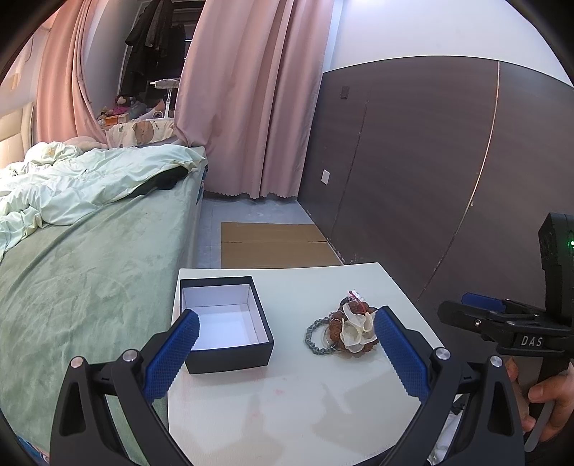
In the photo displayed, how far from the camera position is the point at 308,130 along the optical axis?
1582 mm

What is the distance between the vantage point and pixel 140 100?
1770 mm

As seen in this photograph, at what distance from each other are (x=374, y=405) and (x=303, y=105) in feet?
5.733

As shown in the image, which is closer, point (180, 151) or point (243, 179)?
point (180, 151)

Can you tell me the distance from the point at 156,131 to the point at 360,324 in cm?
182.6

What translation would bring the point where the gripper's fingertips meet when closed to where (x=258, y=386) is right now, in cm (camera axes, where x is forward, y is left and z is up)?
(10.0, 3.5, -13.9)

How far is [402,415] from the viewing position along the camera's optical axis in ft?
0.658

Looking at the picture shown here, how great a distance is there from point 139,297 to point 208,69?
1544 mm

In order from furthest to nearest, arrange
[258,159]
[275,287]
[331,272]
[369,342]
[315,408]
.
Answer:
[258,159] → [331,272] → [275,287] → [369,342] → [315,408]

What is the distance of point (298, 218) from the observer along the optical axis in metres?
1.690

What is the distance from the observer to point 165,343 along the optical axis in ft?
0.249

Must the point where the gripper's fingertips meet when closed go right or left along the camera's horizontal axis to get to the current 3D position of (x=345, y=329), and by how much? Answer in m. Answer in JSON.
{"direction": "right", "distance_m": 0.082}

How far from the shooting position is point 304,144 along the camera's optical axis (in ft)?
5.357

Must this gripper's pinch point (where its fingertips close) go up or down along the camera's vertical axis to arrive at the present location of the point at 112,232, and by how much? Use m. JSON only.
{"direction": "up", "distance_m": 0.068}

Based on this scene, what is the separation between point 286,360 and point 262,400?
0.069m

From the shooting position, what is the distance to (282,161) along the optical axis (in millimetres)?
1659

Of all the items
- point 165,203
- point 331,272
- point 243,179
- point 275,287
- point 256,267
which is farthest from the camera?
point 243,179

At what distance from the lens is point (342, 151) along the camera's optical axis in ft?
4.073

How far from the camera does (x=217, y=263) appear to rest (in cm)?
109.3

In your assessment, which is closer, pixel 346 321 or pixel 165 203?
pixel 346 321

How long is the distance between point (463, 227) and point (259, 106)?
147.2cm

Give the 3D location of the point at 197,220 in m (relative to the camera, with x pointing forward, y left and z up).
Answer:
(1.028, 0.446, 0.126)

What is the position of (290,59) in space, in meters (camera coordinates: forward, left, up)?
(1.171, -0.027, 1.346)

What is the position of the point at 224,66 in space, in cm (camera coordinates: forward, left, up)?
(112.4, 43.9, 126.9)

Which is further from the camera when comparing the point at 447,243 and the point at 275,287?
the point at 447,243

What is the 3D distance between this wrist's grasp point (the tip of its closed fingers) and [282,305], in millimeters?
234

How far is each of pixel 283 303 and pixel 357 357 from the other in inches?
5.93
